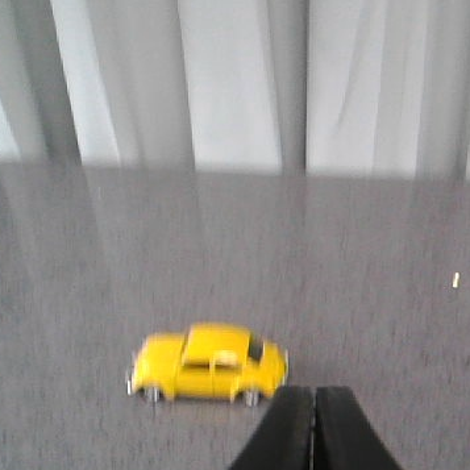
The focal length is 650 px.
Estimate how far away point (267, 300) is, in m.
0.55
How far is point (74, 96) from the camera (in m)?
0.71
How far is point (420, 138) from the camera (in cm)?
71.3
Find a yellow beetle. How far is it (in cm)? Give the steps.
Position in the image: (219, 358)
Edges: (135, 360), (288, 366)
Size in the image = sqrt((288 - 135)**2 + (366 - 360)**2) = 153 px
True size ~ 10.7 cm
Distance from the camera = focal length * true size / size in the image = 650 * 10.7 / 153 = 45.5 cm
